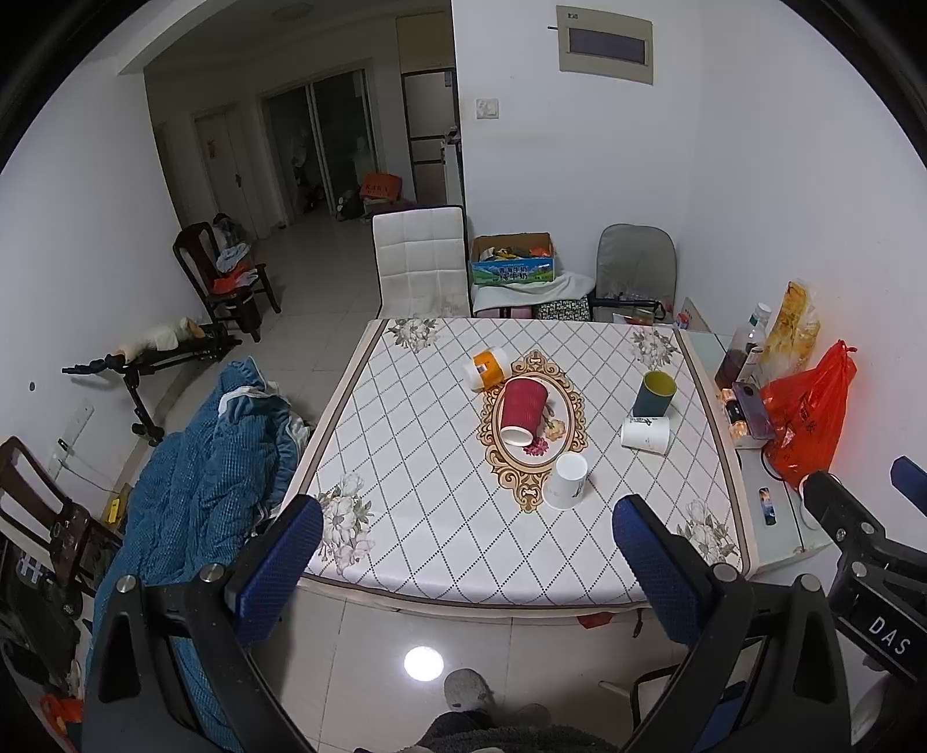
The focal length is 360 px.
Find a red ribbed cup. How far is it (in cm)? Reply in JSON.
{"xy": [523, 410], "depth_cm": 65.6}
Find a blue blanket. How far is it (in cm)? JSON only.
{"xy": [203, 481], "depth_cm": 92.0}
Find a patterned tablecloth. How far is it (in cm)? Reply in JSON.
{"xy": [418, 522], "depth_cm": 58.3}
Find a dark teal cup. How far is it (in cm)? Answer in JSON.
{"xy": [653, 394], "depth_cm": 61.3}
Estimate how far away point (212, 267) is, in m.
2.059
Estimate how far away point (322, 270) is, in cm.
301.6
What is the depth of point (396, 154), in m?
3.508
